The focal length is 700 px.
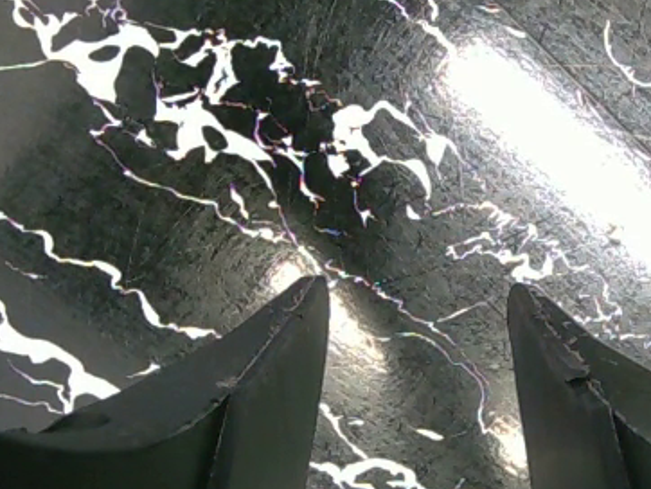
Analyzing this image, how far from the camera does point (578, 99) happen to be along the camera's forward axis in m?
0.232

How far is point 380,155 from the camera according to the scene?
0.239m

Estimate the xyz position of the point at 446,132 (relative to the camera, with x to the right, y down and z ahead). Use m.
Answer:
(0.042, -0.039, 0.236)

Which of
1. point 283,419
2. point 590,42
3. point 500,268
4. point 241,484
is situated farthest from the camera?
point 500,268

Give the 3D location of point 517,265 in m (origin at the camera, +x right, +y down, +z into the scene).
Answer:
(0.069, 0.008, 0.248)

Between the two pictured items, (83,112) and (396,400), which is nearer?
(83,112)

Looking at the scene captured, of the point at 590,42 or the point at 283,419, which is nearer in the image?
the point at 283,419

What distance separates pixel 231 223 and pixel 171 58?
0.058 meters

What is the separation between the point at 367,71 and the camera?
9.13 inches

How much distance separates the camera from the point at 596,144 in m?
0.236

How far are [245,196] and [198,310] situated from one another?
0.144 feet

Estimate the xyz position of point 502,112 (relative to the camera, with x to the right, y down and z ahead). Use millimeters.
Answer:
(61, -45, 234)

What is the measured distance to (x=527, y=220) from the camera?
0.243m

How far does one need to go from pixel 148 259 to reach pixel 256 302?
0.039 metres

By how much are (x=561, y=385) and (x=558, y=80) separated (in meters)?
0.162

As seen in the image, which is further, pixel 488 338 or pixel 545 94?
pixel 488 338

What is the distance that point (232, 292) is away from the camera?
9.98 inches

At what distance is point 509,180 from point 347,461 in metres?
0.122

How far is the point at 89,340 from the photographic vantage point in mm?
260

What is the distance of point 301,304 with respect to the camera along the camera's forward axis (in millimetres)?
129

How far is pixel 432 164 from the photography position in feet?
0.786

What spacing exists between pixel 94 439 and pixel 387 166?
7.20 inches

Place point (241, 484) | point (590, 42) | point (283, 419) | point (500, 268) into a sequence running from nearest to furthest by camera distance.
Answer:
point (241, 484)
point (283, 419)
point (590, 42)
point (500, 268)
